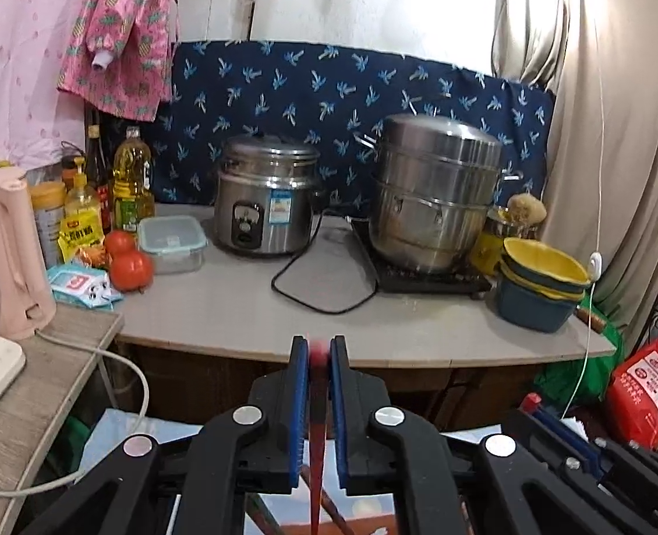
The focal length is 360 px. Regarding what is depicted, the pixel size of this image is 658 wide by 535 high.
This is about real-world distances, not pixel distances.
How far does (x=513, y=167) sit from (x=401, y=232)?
523 mm

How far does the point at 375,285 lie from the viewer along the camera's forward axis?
797 mm

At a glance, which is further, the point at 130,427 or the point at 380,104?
the point at 380,104

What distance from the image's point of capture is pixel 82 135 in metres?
0.754

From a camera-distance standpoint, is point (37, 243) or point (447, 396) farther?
point (447, 396)

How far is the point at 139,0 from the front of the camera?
613 mm

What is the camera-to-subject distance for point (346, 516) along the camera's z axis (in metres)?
0.223

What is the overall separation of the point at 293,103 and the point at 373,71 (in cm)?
24.3

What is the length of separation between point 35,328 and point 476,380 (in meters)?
0.926

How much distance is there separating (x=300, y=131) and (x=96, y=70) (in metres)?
0.598

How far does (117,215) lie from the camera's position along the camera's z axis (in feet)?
2.503

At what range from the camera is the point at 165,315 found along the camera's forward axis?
584mm

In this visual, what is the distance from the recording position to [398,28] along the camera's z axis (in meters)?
0.932

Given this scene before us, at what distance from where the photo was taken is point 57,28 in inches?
21.57

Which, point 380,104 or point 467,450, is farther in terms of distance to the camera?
point 380,104

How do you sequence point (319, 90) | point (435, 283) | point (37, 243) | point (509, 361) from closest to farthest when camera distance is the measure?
point (37, 243), point (509, 361), point (435, 283), point (319, 90)

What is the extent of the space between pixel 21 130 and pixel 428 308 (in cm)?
104.2

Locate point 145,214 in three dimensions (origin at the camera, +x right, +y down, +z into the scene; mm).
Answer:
(-459, -130, 805)

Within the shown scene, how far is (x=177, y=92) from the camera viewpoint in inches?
34.75

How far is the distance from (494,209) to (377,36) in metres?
0.638

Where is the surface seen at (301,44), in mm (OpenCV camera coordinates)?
(-71, -608, 843)

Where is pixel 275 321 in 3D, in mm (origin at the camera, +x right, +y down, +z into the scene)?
(-95, 96, 623)

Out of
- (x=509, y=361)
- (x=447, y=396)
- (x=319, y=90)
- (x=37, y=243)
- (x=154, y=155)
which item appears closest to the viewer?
(x=37, y=243)
